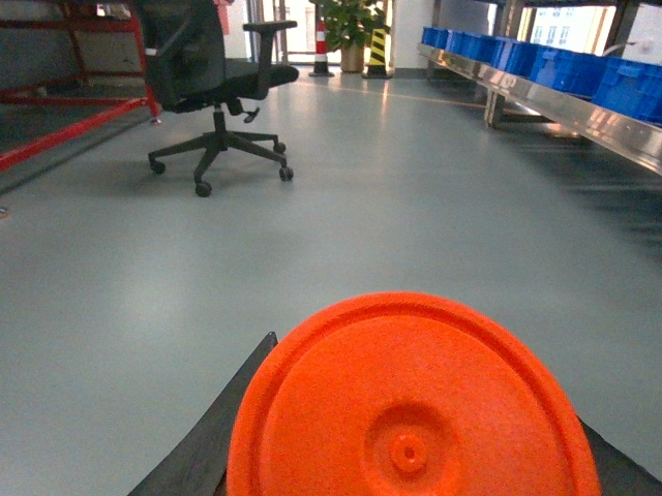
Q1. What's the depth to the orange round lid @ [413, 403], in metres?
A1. about 0.065m

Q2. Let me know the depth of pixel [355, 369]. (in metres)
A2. about 0.066m

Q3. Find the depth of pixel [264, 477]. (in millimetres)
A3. about 63mm

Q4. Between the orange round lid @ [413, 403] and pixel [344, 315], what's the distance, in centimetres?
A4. about 1.7cm

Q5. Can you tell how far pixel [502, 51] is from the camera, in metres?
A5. about 2.176m

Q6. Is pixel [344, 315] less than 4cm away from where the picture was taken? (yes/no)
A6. no

